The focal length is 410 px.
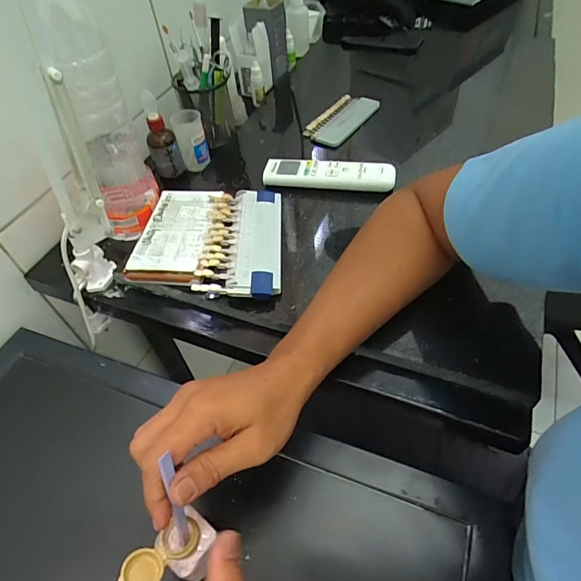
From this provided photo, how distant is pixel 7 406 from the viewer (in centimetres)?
48.1

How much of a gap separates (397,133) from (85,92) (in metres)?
1.101

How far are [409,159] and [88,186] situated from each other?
4.249 ft

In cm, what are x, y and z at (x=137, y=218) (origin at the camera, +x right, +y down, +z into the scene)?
(-20.0, -9.4, 54.0)

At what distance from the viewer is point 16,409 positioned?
48.4 centimetres

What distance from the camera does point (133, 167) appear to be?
531 mm

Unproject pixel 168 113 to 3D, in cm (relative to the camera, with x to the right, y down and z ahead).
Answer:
(-21.3, -31.0, 72.1)

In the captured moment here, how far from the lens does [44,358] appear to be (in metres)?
0.509

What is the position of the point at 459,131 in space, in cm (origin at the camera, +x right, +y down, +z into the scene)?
(64.9, -61.4, 158.7)

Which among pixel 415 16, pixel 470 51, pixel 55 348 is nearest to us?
pixel 55 348

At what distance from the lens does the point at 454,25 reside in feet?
3.308

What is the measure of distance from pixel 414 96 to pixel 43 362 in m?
1.159

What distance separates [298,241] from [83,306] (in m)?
0.275

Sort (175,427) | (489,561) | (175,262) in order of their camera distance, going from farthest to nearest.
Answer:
(175,262) > (489,561) > (175,427)

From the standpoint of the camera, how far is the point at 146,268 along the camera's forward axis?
0.471 metres

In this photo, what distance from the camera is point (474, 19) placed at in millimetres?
1045

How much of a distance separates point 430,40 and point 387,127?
29.9 centimetres

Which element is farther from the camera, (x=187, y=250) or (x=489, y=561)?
(x=187, y=250)

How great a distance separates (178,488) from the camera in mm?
278

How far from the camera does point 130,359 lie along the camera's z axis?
89.0 centimetres

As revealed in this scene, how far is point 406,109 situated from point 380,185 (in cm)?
81.6

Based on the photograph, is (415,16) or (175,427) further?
(415,16)

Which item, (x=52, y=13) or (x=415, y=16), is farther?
(x=415, y=16)
